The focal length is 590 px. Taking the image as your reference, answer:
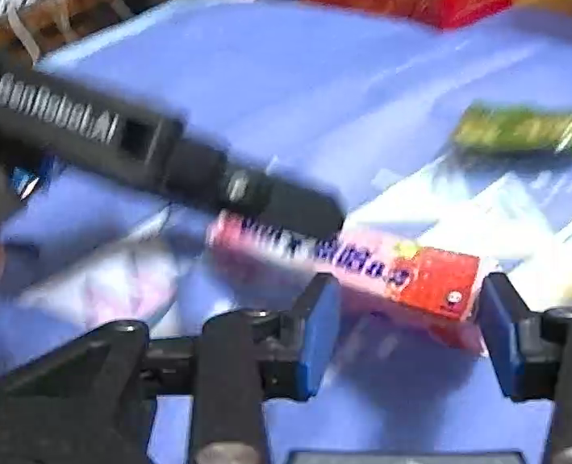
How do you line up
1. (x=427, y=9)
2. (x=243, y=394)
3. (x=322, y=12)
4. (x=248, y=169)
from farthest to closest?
(x=322, y=12)
(x=427, y=9)
(x=248, y=169)
(x=243, y=394)

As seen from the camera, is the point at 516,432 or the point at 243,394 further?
the point at 516,432

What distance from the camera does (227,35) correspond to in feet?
1.678

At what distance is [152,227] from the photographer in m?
0.292

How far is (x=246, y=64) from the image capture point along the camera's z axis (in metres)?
0.453

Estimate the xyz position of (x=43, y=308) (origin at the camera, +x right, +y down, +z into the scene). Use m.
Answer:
(-0.110, 0.037, 0.253)

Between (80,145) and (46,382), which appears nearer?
(46,382)

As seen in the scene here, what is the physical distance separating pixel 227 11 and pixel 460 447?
51.1cm

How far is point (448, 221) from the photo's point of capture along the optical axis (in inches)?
9.90

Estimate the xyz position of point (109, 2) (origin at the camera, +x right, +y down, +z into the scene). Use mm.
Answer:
(-265, -314, 791)

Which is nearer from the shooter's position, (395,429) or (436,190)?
(395,429)

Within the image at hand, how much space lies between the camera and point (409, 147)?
30.5 cm

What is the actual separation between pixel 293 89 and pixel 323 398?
253 mm

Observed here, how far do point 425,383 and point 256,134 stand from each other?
20.5 cm

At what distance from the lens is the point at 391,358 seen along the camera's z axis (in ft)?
0.647

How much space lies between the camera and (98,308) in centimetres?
24.8

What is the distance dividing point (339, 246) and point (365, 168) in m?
0.121

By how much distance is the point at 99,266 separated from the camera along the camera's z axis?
0.893 ft

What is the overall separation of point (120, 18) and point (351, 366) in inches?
29.14

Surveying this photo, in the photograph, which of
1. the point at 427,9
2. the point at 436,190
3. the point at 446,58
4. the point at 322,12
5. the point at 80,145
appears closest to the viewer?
the point at 80,145

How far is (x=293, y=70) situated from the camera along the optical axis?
0.425 m

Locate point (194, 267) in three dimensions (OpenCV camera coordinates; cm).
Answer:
(-4.0, 1.6, 25.8)

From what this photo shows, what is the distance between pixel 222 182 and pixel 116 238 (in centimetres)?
13.9
